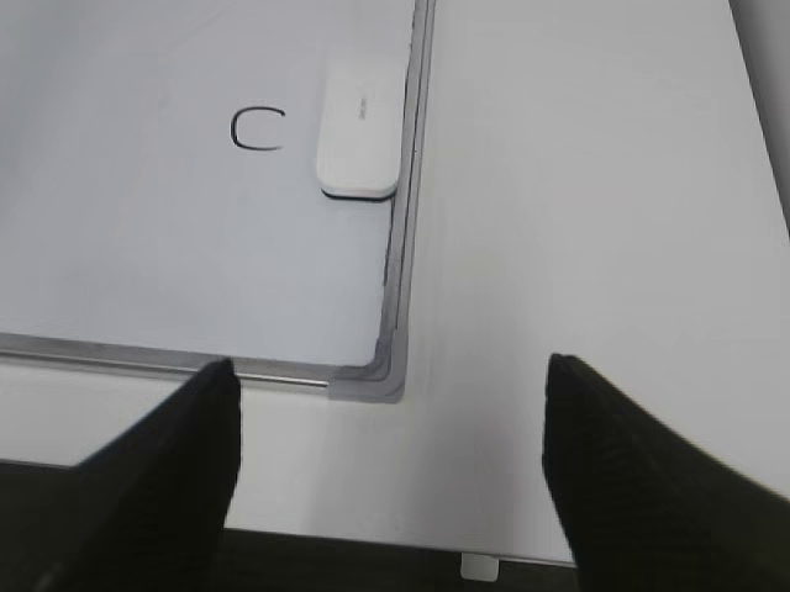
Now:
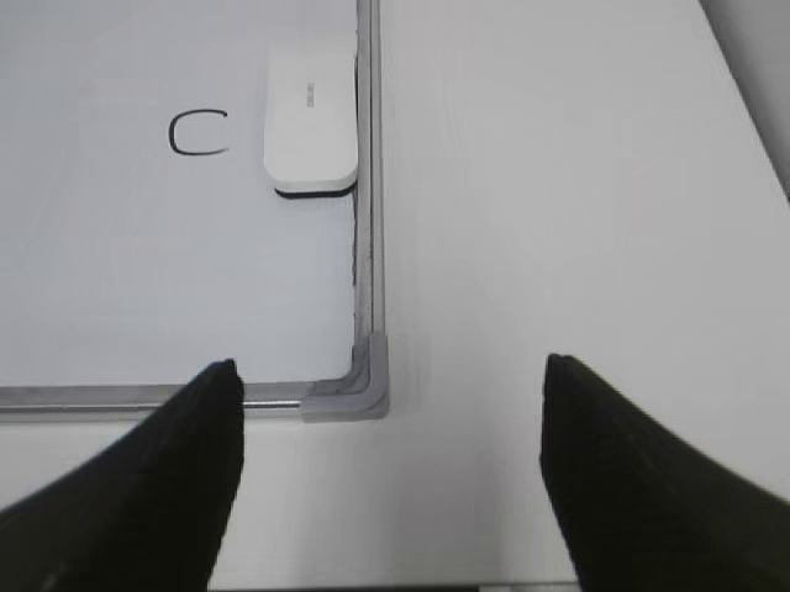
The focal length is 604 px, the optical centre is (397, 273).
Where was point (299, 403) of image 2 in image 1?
[325, 384]
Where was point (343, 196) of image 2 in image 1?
[383, 202]
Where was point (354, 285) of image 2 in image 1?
[384, 285]
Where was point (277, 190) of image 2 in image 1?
[323, 191]
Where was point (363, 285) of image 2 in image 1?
[392, 285]
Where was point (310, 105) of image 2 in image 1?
[361, 118]
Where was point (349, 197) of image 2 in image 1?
[388, 204]
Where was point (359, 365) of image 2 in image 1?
[381, 356]
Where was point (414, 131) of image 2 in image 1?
[452, 146]
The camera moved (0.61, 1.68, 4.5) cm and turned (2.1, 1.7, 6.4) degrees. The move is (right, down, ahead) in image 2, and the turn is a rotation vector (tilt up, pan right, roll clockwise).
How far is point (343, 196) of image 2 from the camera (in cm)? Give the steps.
Same point in image 1: (383, 202)
Lens distortion: small
Corrected for the turn = (383, 202) rotated by (-2.1, -1.7, -6.4) degrees = (359, 227)
Parallax in y = 227 - 196 = 31 px
Pixels from centre = 227 - 273 = -46 px
Depth = (focal length × move down - pixels from centre × move ahead) / parallax = (604 × 1.68 - (-46) × 4.5) / 31 = (1014.72 - (-207)) / 31 = 1221.72 / 31 = 39.4 cm
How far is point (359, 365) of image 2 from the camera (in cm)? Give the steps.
Same point in image 1: (381, 356)
Lens distortion: small
Corrected for the turn = (381, 356) rotated by (-2.1, -1.7, -6.4) degrees = (374, 381)
Parallax in y = 381 - 365 = 16 px
Pixels from centre = 381 - 273 = 108 px
Depth = (focal length × move down - pixels from centre × move ahead) / parallax = (604 × 1.68 - 108 × 4.5) / 16 = (1014.72 - 486) / 16 = 528.72 / 16 = 33.0 cm
